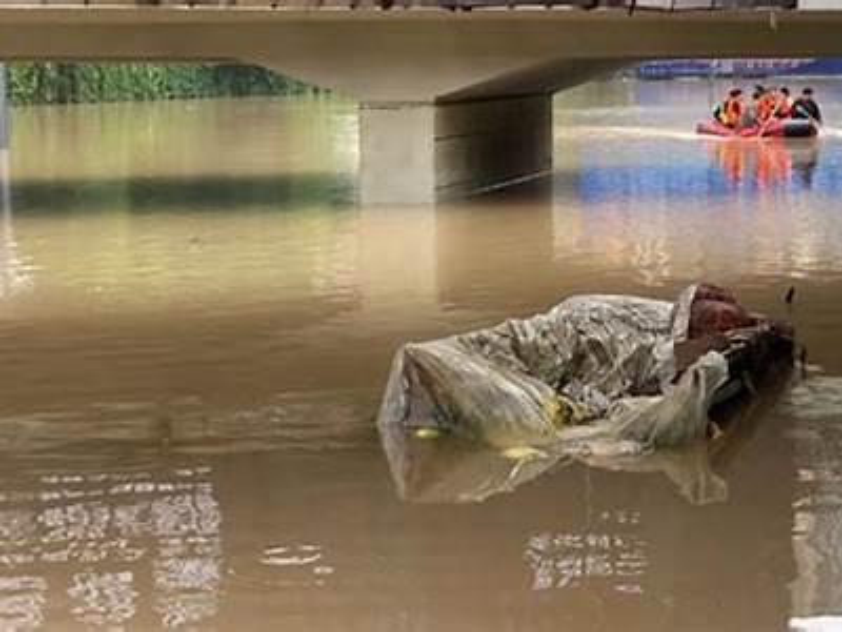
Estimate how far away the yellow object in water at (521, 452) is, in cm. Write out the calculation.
Edges: (501, 455), (544, 451)
True size ≈ 20.7 cm
Apparent size = √((544 - 501)² + (455 - 451)²) = 43 px
Focal length ≈ 1860 px
Depth = focal length · true size / apparent size = 1860 · 20.7 / 43 = 895.4 cm
